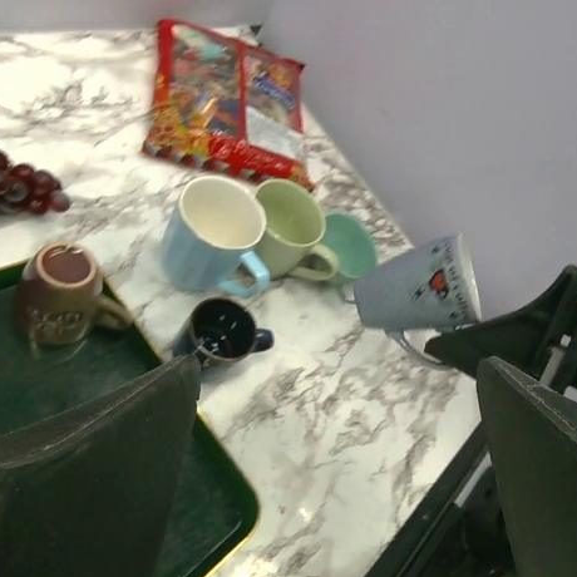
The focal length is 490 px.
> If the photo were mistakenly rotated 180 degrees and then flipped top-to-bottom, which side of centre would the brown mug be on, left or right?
right
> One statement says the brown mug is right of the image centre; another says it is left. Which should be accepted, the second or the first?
the second
